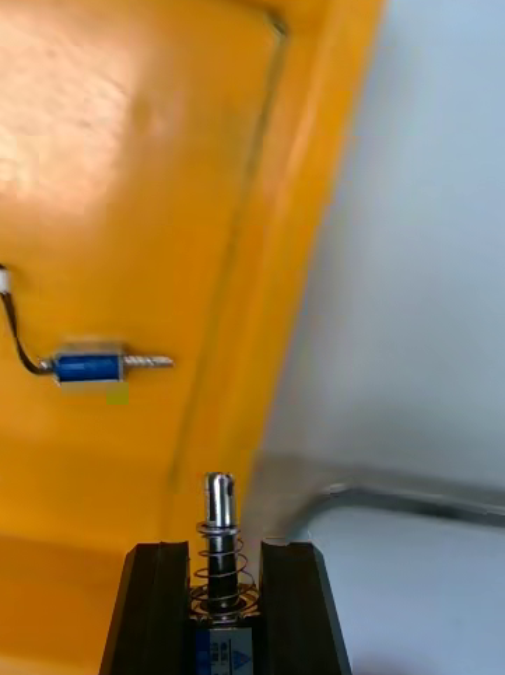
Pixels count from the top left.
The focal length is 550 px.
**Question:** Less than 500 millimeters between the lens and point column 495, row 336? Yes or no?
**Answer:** Yes.

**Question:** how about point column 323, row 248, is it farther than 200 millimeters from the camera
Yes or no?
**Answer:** Yes.

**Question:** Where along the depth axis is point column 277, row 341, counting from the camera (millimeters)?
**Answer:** 195 millimeters.

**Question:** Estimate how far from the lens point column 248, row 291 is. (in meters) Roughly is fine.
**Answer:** 0.20 meters.

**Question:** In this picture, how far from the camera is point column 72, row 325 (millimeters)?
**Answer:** 251 millimeters.

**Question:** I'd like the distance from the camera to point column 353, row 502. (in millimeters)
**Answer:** 259 millimeters.

